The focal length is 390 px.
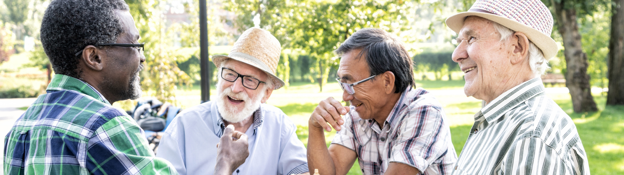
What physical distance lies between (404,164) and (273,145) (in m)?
0.95

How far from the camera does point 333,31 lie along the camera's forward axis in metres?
8.55

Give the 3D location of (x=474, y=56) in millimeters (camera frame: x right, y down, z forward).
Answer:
(675, -128, 1594)

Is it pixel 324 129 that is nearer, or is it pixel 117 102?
pixel 324 129

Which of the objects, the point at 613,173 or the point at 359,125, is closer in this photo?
the point at 359,125

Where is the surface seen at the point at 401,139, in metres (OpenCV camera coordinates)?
(0.50, 0.29, 2.13)

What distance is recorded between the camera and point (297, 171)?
8.34 feet

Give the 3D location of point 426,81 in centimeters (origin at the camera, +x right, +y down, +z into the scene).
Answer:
(825, -43, 2773)

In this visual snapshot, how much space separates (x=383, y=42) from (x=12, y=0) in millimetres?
33086

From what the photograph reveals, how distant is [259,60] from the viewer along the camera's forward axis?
260 cm

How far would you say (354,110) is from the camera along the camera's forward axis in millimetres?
2523

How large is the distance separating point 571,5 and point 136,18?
9.43m

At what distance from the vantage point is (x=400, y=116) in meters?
2.26

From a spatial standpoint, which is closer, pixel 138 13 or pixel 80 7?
pixel 80 7

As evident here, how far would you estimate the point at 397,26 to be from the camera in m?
8.20

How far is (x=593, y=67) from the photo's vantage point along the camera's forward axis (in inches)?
562

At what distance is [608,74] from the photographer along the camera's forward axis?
11.0m

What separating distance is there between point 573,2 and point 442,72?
20106 millimetres

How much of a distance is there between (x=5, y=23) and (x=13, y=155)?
28.8 meters

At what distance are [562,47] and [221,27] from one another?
14.1 m

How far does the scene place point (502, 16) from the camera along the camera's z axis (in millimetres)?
1455

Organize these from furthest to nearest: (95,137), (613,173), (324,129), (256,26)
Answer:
1. (256,26)
2. (613,173)
3. (324,129)
4. (95,137)

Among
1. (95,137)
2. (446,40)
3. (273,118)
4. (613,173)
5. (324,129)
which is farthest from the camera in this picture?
(446,40)
